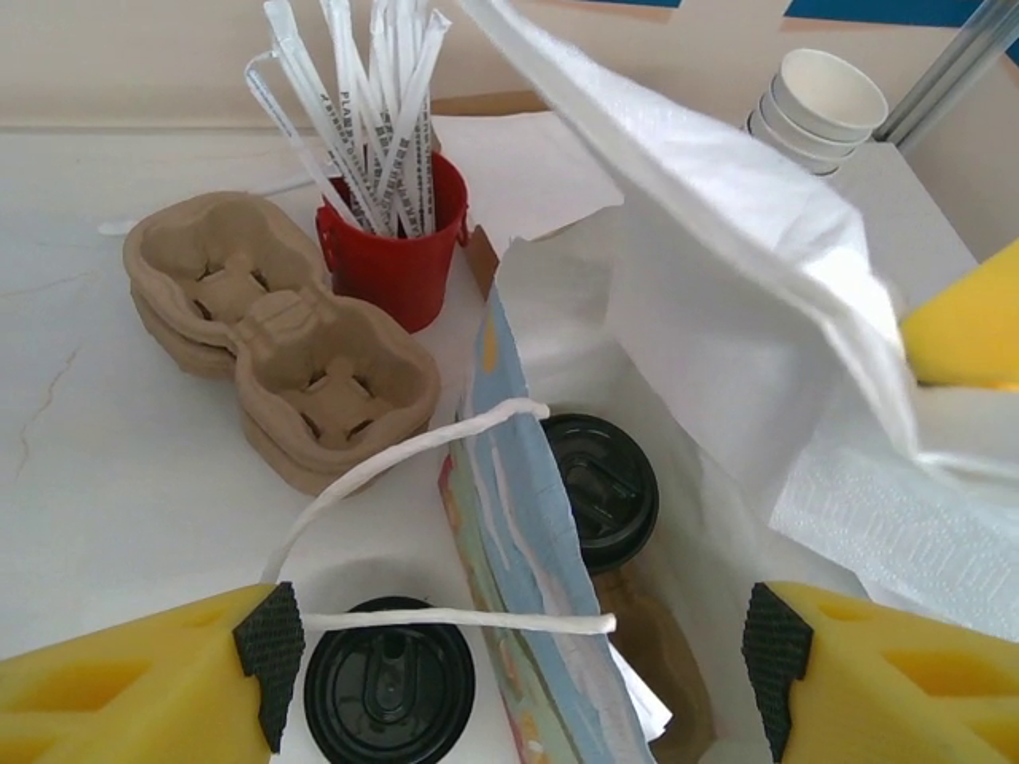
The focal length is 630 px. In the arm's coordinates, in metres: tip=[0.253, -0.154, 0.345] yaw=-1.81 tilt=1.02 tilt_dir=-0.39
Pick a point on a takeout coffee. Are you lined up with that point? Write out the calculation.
Takeout coffee: pixel (597, 486)
Spot straight below the gripper: (395, 726)
Offset right in the picture ≈ 0.093 m
Offset up in the picture ≈ 0.109 m
Picture right, in the arm's axes = (cos(yaw), sin(yaw)) = (cos(-1.81), sin(-1.81)) = (-0.237, -0.972)
Picture up, in the arm's axes = (-sin(yaw), cos(yaw)) = (0.972, -0.237)
Move = offset right * picture right + offset up * picture up = 0.093 * (-0.237, -0.972) + 0.109 * (0.972, -0.237) = (0.084, -0.116) m
New position = tip + move = (0.253, -0.154) + (0.084, -0.116) = (0.337, -0.270) m
Distance to move = sqrt(0.084^2 + (-0.116)^2) = 0.143 m
Lined up (within 0.02 m)? 0.143 >= 0.02, so no
